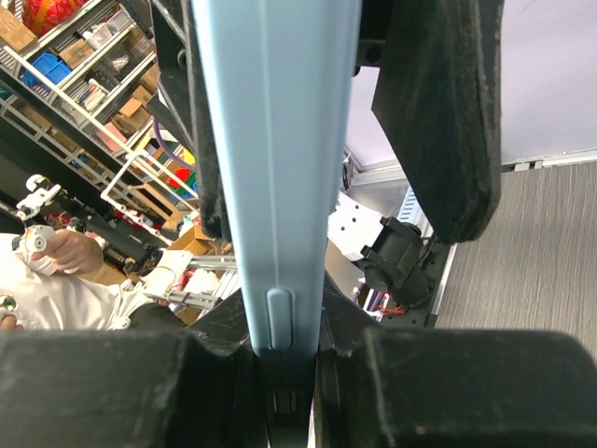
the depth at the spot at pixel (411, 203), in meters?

0.687

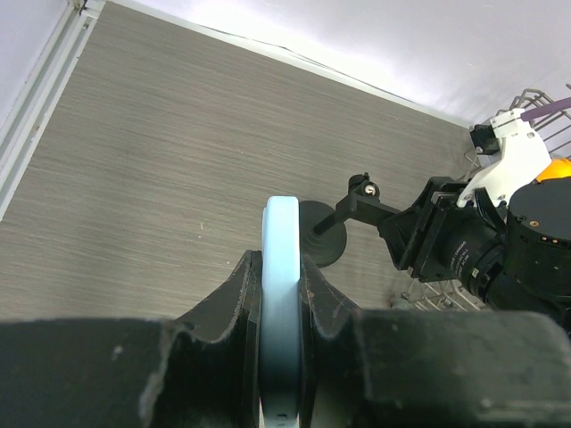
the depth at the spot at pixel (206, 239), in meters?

0.512

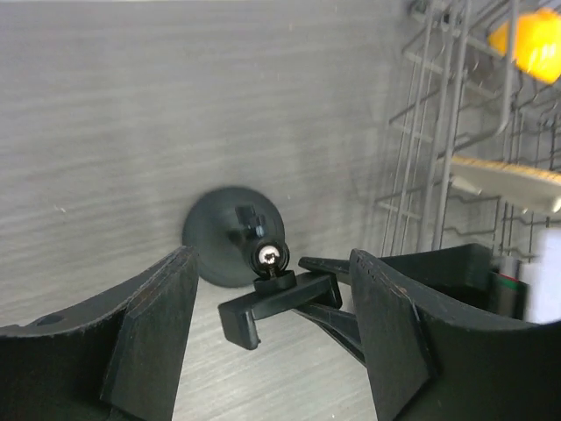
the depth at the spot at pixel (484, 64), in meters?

0.511

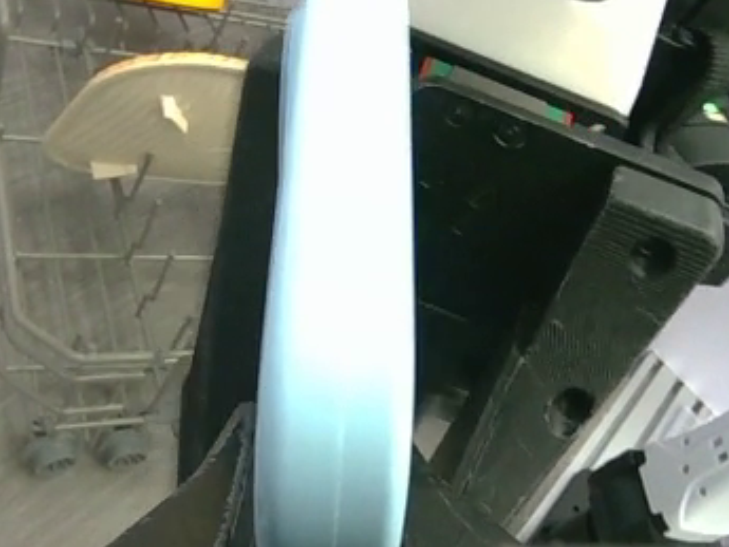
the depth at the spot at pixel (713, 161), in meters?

0.247

